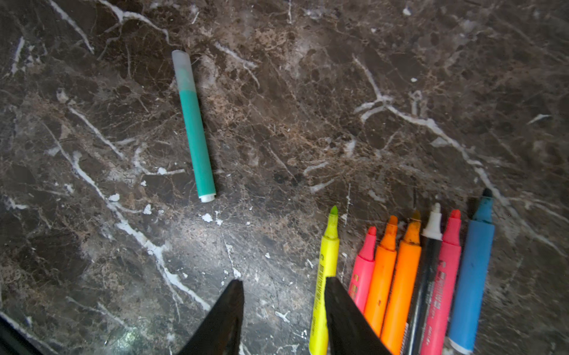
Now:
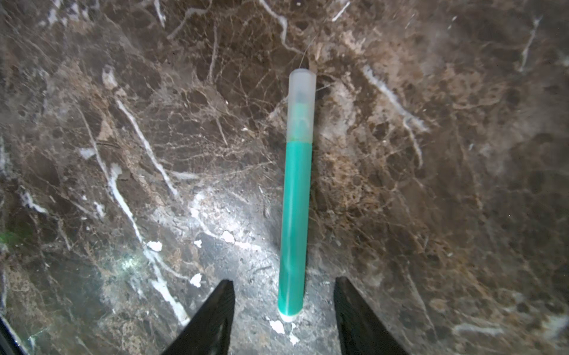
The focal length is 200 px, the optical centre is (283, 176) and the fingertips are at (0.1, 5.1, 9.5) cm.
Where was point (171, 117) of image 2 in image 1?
[109, 106]
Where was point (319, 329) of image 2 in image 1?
[232, 207]
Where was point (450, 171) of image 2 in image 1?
[274, 84]
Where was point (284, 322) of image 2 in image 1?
[210, 212]
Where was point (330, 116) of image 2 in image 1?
[204, 75]
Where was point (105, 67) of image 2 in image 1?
[58, 89]
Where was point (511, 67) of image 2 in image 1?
[285, 22]
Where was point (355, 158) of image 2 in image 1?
[224, 94]
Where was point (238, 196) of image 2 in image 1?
[162, 141]
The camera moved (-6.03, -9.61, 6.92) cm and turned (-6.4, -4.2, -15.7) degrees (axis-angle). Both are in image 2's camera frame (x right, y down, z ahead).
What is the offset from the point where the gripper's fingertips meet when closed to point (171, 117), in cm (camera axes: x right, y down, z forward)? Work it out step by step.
Match in image 1: (109, 106)
Lens distortion: small
Without the rotation = (109, 106) rotated by (6.4, 4.2, 15.7) degrees = (152, 41)
Parallax in y = 41 − 117 = -76 px
Pixels from centre = 41 − 176 = -135 px
Depth = (focal length × move down − pixels from centre × move ahead) ÷ parallax = (200 × (-9.61) − (-135) × 6.92) ÷ (-76) = (-1922 − (-934.2)) ÷ (-76) = -987.8 ÷ (-76) = 13.0 cm
Right of the camera ≈ -7.3 cm
Down from the camera ≈ -3.6 cm
Offset = (right, down, depth) − fingertips = (-7.3, -3.6, 13.0) − (0.1, 5.1, 9.5) = (-7.4, -8.7, 3.5) cm
Between the fingers? no
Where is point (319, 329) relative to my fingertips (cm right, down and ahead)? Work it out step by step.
Match in image 1: (232, 207)
Lens distortion: small
Without the rotation = (232, 207) rotated by (6.4, 4.2, 15.7) degrees = (244, 172)
Parallax in y = 172 − 329 = -157 px
Pixels from centre = 172 − 176 = -4 px
Depth = (focal length × move down − pixels from centre × move ahead) ÷ parallax = (200 × (-9.61) − (-4) × 6.92) ÷ (-157) = (-1922 − (-27.68)) ÷ (-157) = -1894.32 ÷ (-157) = 12.1 cm
Right of the camera ≈ 2.2 cm
Down from the camera ≈ 8.7 cm
Offset = (right, down, depth) − fingertips = (2.2, 8.7, 12.1) − (0.1, 5.1, 9.5) = (2.1, 3.6, 2.6) cm
Between the fingers? no
